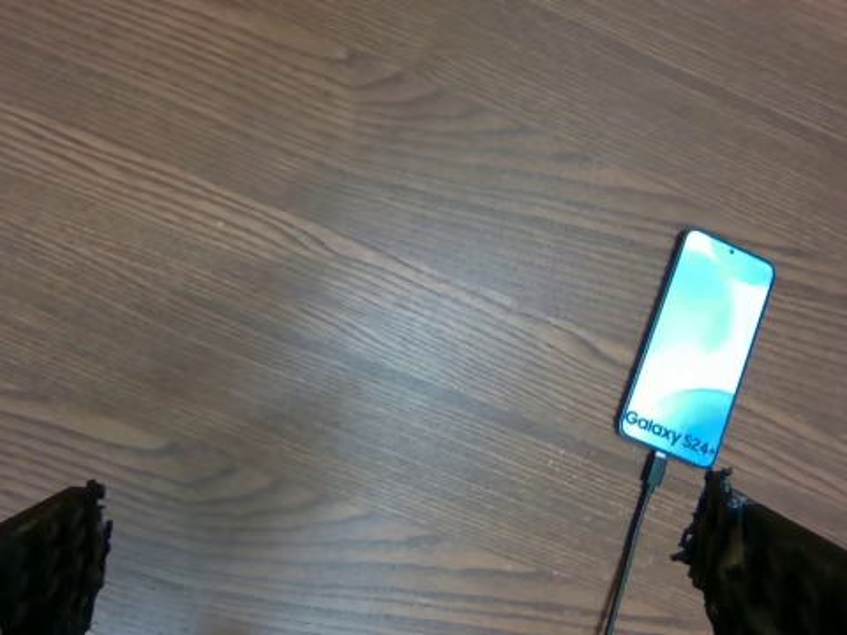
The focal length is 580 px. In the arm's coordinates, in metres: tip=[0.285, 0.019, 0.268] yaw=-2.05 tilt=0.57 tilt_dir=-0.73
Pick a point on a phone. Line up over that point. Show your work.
Phone: at (696, 350)
Where the gripper would land: (312, 410)
Gap right in the image ≈ 0.264 m
Gap up in the image ≈ 0.043 m
Image right, in the arm's axes = (cos(yaw), sin(yaw)) = (cos(-2.05), sin(-2.05)) = (-0.461, -0.887)
Image up, in the arm's axes = (-sin(yaw), cos(yaw)) = (0.887, -0.461)
Move = gap right × image right + gap up × image up = 0.264 × (-0.461, -0.887) + 0.043 × (0.887, -0.461) = (-0.084, -0.254) m
New position = tip + move = (0.285, 0.019) + (-0.084, -0.254) = (0.201, -0.235) m
Distance to move = √((-0.084)² + (-0.254)²) = 0.268 m
Lined up before the move (within 0.02 m)? 0.268 ≥ 0.02, so no
